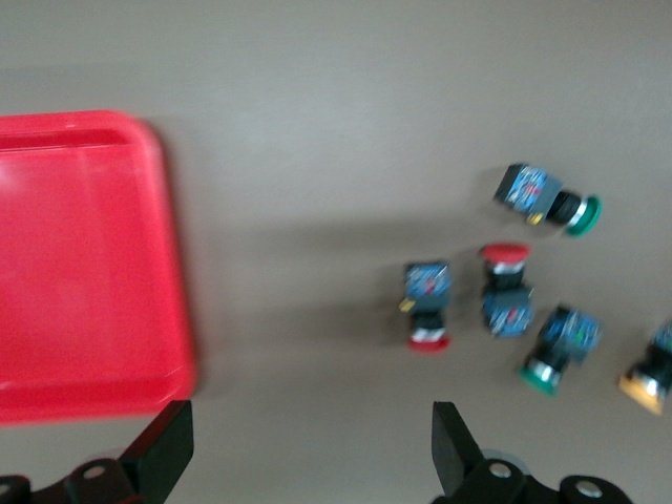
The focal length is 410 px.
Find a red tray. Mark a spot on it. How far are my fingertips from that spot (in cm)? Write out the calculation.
Where the fingertips would meet: pixel (313, 410), depth: about 16.4 cm
Red tray: pixel (97, 338), depth: about 38.3 cm
Ahead = object depth - fingertip depth = 38.3 - 16.4 = 21.9 cm
Right of the fingertips: about -21.9 cm
Down from the fingertips: about 1.6 cm
Straight-line distance = sqrt(ahead^2 + right^2 + down^2) = sqrt(21.9^2 + (-21.9)^2 + 1.6^2) = 31.0 cm
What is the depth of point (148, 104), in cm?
34.3
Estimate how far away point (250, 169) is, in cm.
35.5
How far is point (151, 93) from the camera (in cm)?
34.1
